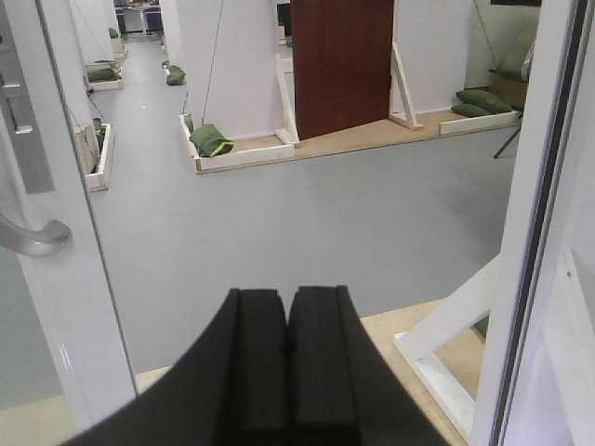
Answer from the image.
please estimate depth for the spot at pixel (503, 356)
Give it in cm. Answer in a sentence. I'd estimate 82.8 cm.
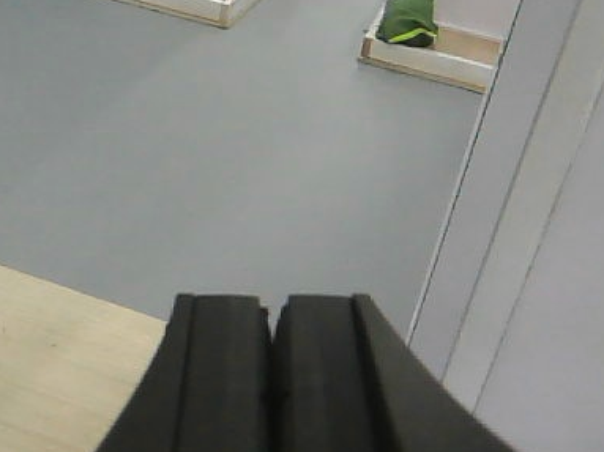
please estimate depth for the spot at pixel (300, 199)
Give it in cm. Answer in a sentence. I'd estimate 197.3 cm.
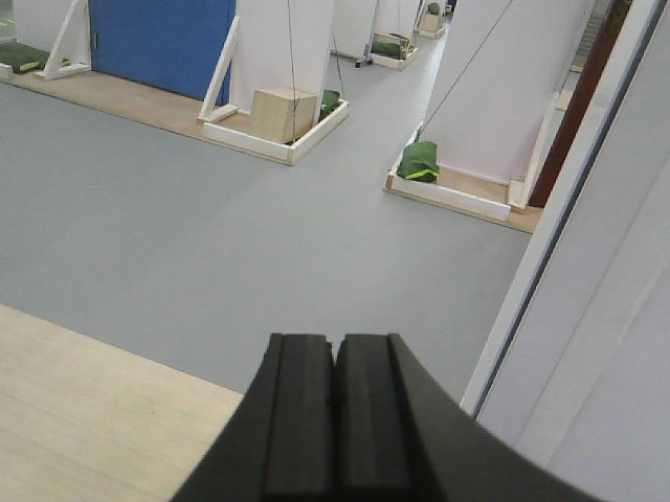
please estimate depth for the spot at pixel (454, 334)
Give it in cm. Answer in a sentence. I'd estimate 174.9 cm.
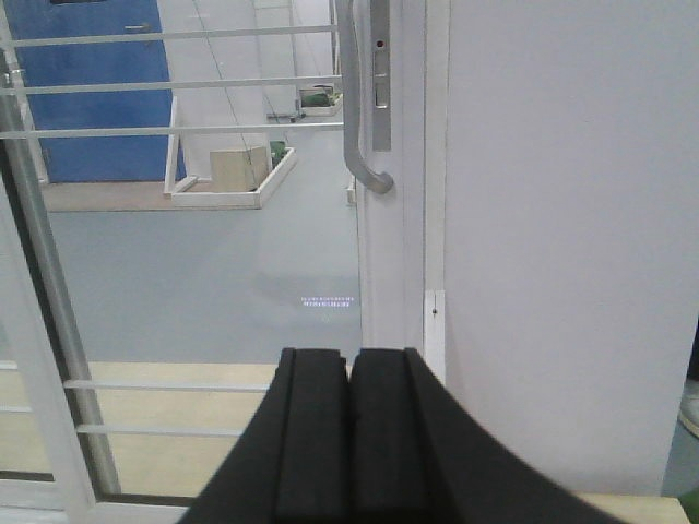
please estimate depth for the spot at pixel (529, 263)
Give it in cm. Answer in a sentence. I'd estimate 86.1 cm.
